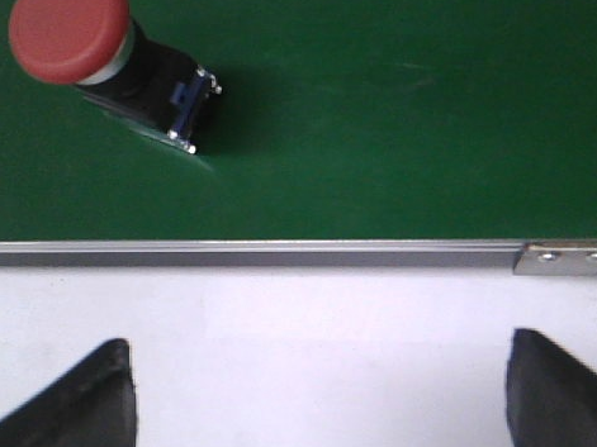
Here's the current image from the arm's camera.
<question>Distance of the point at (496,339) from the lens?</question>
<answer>Roughly 0.275m.</answer>
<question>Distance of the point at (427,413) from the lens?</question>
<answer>Roughly 0.276m.</answer>
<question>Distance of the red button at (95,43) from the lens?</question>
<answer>Roughly 0.174m.</answer>
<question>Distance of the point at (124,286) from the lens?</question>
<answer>Roughly 0.326m.</answer>
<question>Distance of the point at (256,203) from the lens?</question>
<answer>Roughly 0.241m.</answer>
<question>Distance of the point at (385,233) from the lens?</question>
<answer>Roughly 0.226m.</answer>
